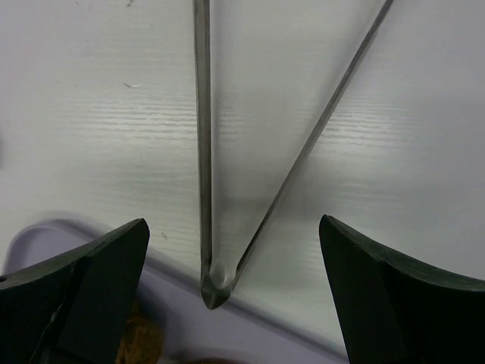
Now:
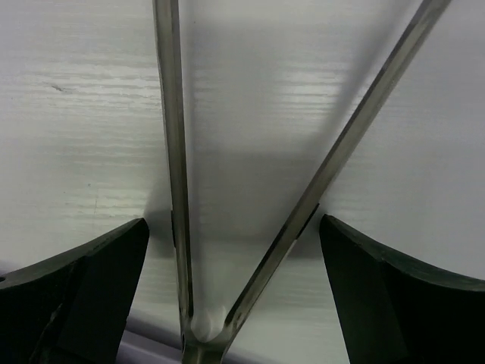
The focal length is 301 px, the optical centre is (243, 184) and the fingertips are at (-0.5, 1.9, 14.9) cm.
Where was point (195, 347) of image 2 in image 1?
[210, 293]
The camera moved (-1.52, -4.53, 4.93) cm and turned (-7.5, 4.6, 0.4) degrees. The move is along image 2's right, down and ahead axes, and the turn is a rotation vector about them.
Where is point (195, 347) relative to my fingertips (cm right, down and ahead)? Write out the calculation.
Match in image 1: (210, 293)
Lens distortion: small
Corrected for the turn = (210, 293) rotated by (7.5, -4.6, -0.4) degrees = (188, 251)
Shift in y = 251 - 347 = -96 px
Pixels from centre = 251 - 184 = 67 px
Depth = (focal length * move down - pixels from centre * move ahead) / shift = (301 * (-4.53) - 67 * 4.93) / (-96) = (-1363.53 - 330.31) / (-96) = -1693.84 / (-96) = 17.6 cm
Right of the camera: about -2.9 cm
Down from the camera: about 9.7 cm
Offset = (right, down, depth) - fingertips = (-2.9, 9.7, 17.6) - (-0.5, 1.9, 14.9) = (-2.4, 7.8, 2.7) cm
Between the fingers? no
